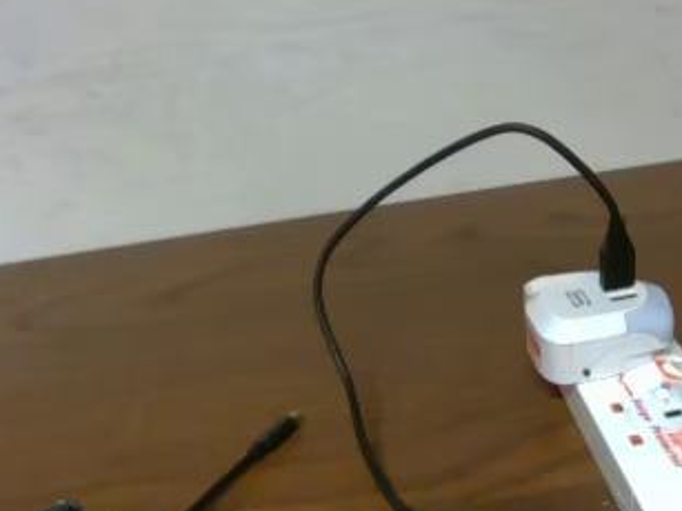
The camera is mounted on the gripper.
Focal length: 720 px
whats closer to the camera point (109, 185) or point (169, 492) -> Point (169, 492).
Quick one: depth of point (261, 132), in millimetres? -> 598 mm.
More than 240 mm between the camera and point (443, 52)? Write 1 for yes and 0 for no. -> 1
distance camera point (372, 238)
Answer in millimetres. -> 577 mm.
